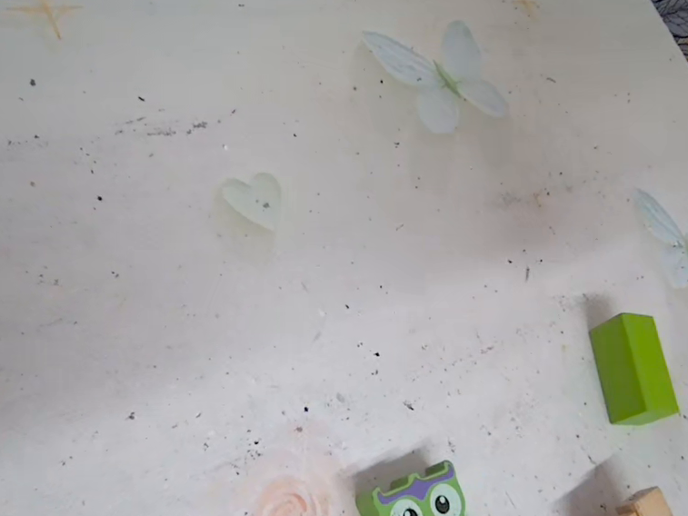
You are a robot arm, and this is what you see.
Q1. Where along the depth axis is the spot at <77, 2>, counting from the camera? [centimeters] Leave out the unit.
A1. 34.8

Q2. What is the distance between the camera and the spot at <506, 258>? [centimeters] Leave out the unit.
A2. 39.7

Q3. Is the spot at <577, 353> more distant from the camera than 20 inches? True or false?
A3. false

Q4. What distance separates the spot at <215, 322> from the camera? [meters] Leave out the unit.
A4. 0.296

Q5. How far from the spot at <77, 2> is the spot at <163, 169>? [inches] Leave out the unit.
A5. 3.9

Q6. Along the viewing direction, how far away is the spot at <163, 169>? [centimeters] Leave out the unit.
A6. 32.3

